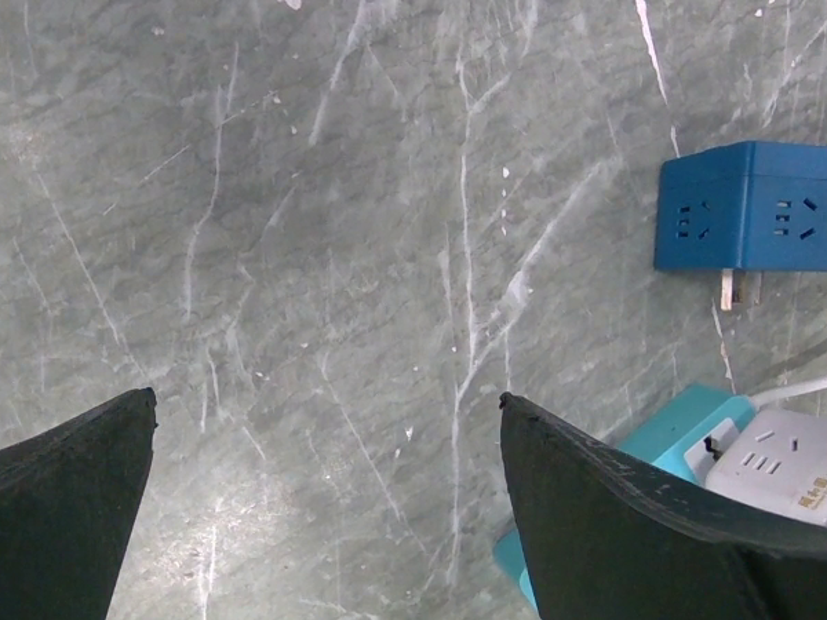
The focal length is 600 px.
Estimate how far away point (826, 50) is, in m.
0.337
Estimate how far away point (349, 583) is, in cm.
31.8
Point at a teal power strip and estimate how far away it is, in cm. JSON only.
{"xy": [702, 409], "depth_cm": 31.8}
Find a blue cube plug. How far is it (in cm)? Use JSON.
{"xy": [751, 193], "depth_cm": 27.0}
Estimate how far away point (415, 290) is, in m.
0.308
